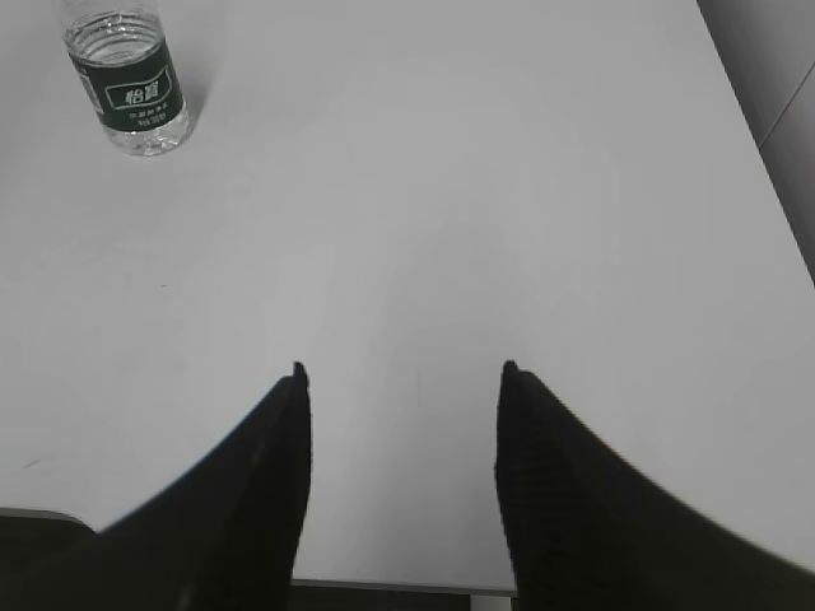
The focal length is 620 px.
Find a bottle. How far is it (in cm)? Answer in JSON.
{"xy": [126, 82], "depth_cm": 39.6}
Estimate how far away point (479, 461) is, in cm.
33.8
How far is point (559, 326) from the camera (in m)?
0.390
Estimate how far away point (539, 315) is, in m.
0.394
